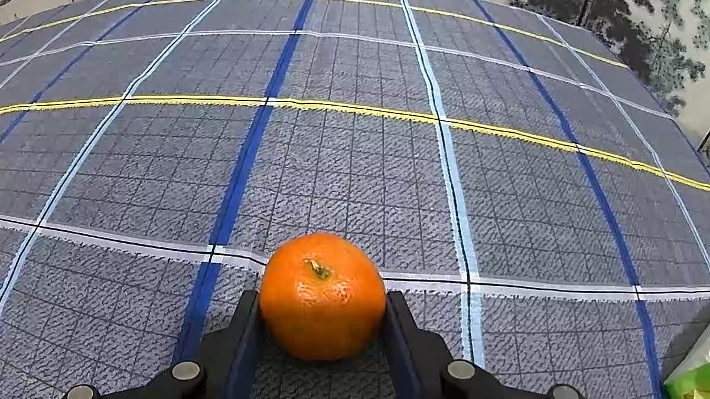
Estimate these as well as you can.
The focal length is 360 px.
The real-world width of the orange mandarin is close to 3.8cm.
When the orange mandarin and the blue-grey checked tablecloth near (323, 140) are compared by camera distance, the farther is the blue-grey checked tablecloth.
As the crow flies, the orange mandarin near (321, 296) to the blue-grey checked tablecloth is 10.7cm.
